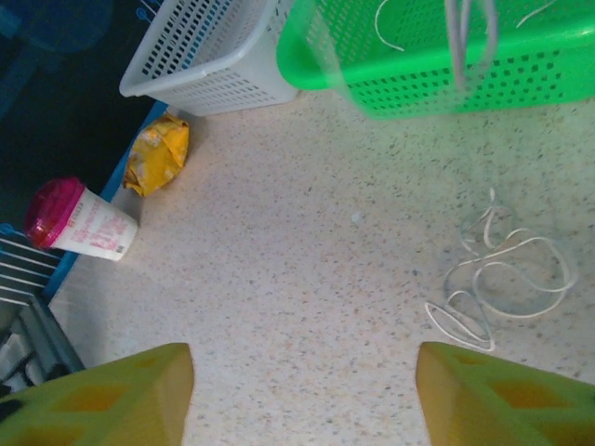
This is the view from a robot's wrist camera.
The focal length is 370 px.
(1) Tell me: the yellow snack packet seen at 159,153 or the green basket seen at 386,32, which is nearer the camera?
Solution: The green basket is closer.
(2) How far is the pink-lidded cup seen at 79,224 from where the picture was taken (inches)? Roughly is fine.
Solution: The pink-lidded cup seen at 79,224 sits about 17 in away.
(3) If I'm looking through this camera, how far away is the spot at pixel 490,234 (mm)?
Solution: Estimated at 240 mm.
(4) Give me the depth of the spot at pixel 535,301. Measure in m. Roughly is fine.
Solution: About 0.21 m.
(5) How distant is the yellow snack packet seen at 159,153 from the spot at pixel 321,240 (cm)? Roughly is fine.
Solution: Approximately 28 cm.
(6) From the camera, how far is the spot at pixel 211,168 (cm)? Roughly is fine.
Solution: Maybe 46 cm.
